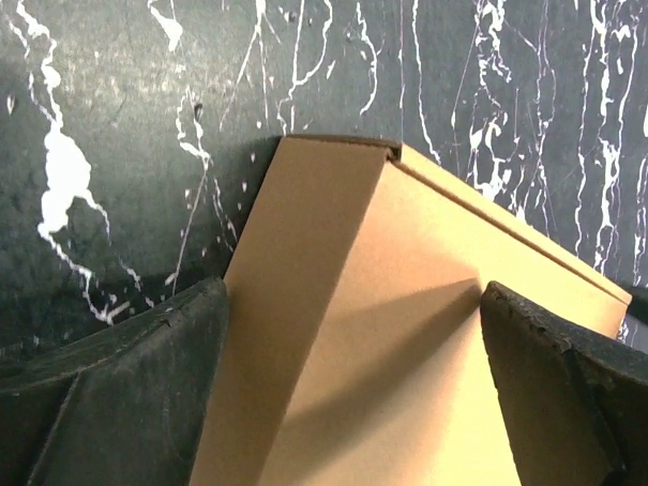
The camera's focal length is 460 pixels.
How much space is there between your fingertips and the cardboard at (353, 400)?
About 0.036m from the cardboard at (353, 400).

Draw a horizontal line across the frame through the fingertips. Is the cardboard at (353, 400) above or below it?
The cardboard at (353, 400) appears below the fingertips in the frame.

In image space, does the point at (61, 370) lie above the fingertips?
No.

